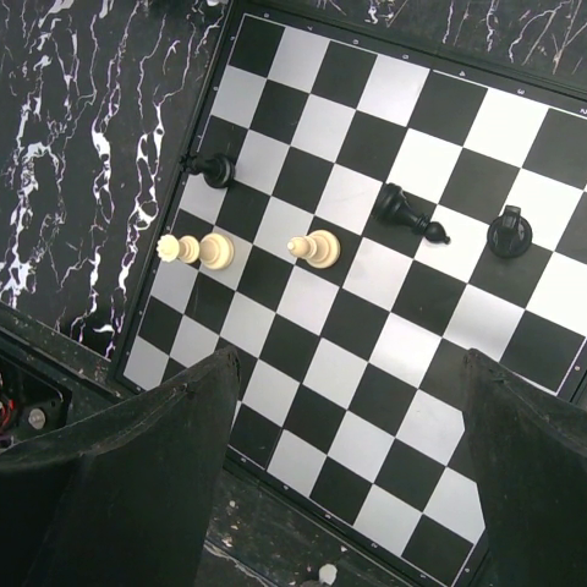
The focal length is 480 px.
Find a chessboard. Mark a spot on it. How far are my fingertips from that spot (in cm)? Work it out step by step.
Where the fingertips would meet: at (346, 362), depth ~ 14.9 cm
Chessboard: at (328, 115), depth ~ 30.8 cm
Forward = object depth - fingertip depth = 30.8 - 14.9 = 15.9 cm
Right of the fingertips ~ -1.4 cm
Down from the fingertips ~ -13.8 cm
Straight-line distance = sqrt(forward**2 + right**2 + down**2) = sqrt(15.9**2 + (-1.4)**2 + (-13.8)**2) = 21.1 cm
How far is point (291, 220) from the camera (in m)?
0.321
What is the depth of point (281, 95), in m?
0.320
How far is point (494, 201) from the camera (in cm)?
27.4
